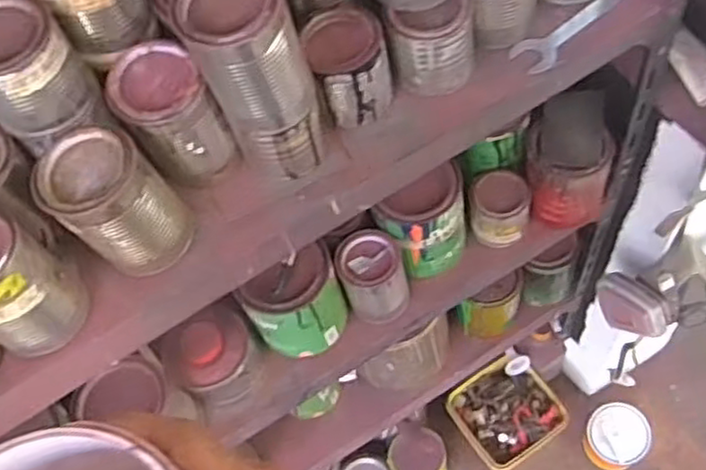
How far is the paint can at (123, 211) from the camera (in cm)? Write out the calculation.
Edges: (55, 143), (175, 263)
Real size ≈ 12.9 cm
Apparent size = √((175 - 55)² + (263 - 143)²) = 170 px
Focal length ≈ 710 px
Distance from the camera = focal length × real size / apparent size = 710 × 12.9 / 170 = 53.9 cm
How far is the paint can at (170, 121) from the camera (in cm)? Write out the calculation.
Edges: (130, 49), (211, 179)
Real size ≈ 12.2 cm
Apparent size = √((211 - 130)² + (179 - 49)²) = 153 px
Distance from the camera = focal length × real size / apparent size = 710 × 12.2 / 153 = 56.6 cm
